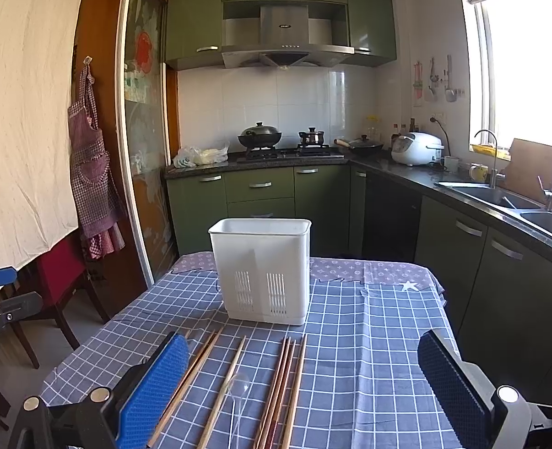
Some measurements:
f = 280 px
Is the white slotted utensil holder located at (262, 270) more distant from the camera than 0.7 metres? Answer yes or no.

no

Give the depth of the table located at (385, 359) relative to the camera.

0.33 metres

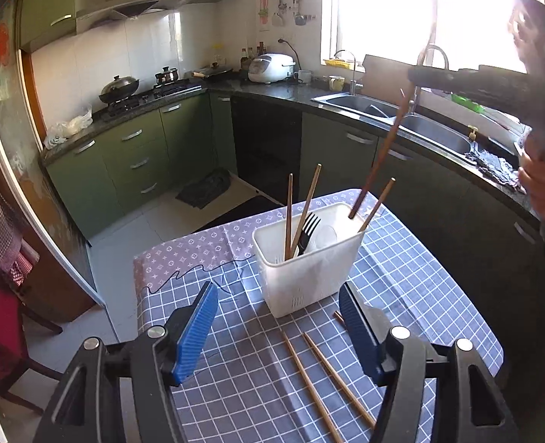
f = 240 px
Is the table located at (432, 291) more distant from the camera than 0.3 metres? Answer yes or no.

yes

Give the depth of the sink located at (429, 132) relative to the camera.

0.93 metres

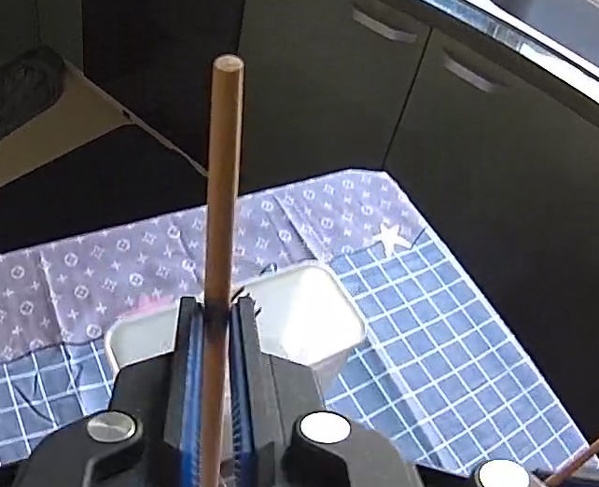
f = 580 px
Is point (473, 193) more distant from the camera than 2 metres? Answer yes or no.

no

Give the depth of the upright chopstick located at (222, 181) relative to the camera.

0.12 metres

